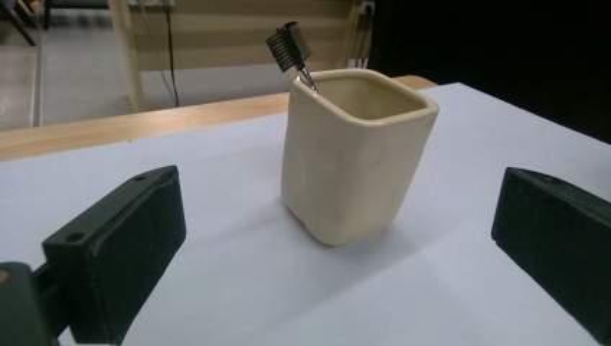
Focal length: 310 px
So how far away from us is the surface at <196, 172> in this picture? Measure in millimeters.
292 millimeters

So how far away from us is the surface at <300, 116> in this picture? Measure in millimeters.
207 millimeters

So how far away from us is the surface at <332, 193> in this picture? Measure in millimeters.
204 millimeters

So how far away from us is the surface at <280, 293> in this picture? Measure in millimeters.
204 millimeters

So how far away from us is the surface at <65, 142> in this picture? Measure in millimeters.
338 millimeters

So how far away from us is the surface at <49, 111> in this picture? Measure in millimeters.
1707 millimeters

